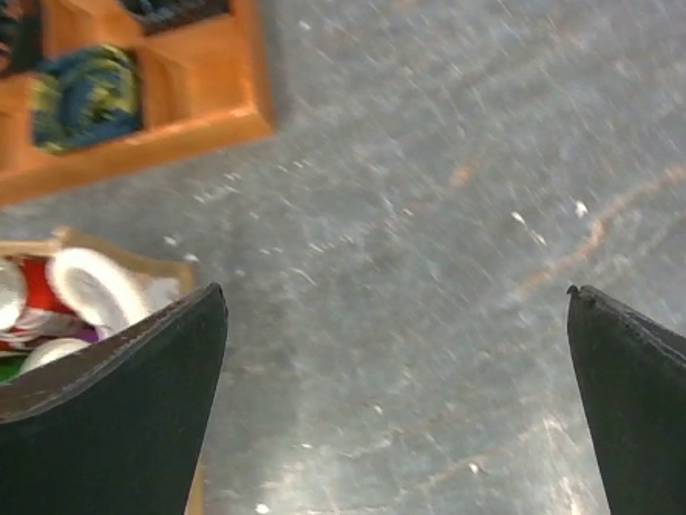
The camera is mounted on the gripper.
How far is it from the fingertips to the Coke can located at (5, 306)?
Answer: 13.4 inches
